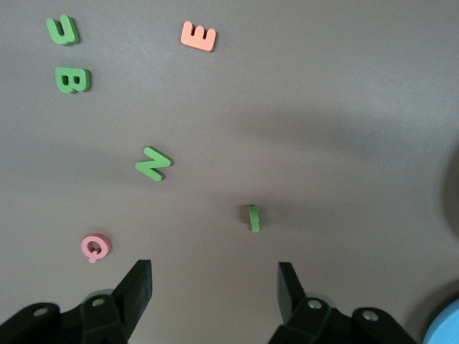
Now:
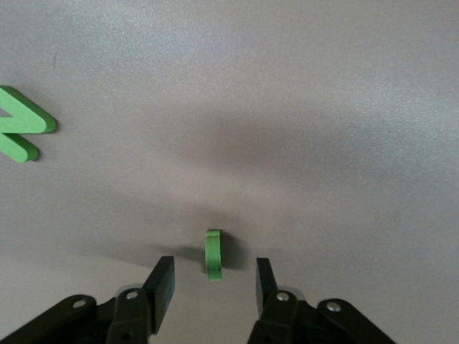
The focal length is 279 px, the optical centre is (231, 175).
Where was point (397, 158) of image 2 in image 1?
[342, 159]
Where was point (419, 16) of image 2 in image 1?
[340, 92]
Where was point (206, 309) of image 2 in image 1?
[252, 250]
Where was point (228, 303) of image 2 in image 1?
[263, 246]
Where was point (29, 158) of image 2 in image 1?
[161, 178]
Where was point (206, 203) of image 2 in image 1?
[247, 192]
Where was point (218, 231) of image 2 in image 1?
[256, 207]
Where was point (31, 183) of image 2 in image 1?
[160, 190]
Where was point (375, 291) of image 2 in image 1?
[344, 231]
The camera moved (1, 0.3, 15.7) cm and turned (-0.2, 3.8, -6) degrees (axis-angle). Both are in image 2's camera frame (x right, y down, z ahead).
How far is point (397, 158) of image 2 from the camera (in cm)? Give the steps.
Same point in image 1: (342, 159)
Lens distortion: small
With the camera's turn undone = (342, 159) rotated by (0.2, -3.8, 6) degrees = (322, 169)
Shift in x = 322 − 397 = -75 px
Pixels from centre = 322 − 231 = 91 px
Depth = (focal length × move right − pixels from centre × move ahead) ÷ shift = (279 × 1 − 91 × 15.7) ÷ (-75) = (279 − 1428.7) ÷ (-75) = -1149.7 ÷ (-75) = 15.3 cm
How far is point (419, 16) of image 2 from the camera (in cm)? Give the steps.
Same point in image 1: (340, 92)
Lens distortion: small
With the camera's turn undone = (340, 92) rotated by (0.2, -3.8, 6) degrees = (327, 104)
Shift in x = 327 − 419 = -92 px
Pixels from centre = 327 − 231 = 96 px
Depth = (focal length × move right − pixels from centre × move ahead) ÷ shift = (279 × 1 − 96 × 15.7) ÷ (-92) = (279 − 1507.2) ÷ (-92) = -1228.2 ÷ (-92) = 13.3 cm
